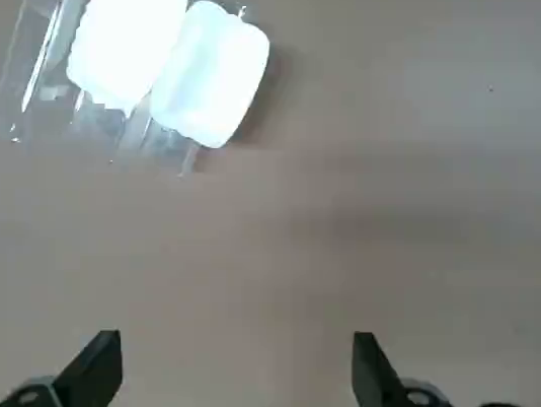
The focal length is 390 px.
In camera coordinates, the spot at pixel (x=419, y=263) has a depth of 25.0 inches.
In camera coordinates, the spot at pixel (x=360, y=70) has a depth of 22.7 inches.
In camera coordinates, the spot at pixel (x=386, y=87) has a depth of 22.9 inches.
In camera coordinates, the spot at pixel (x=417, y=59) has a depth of 22.7 inches.
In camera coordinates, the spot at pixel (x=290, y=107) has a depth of 23.1 inches.
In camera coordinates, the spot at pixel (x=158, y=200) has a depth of 24.0 inches.
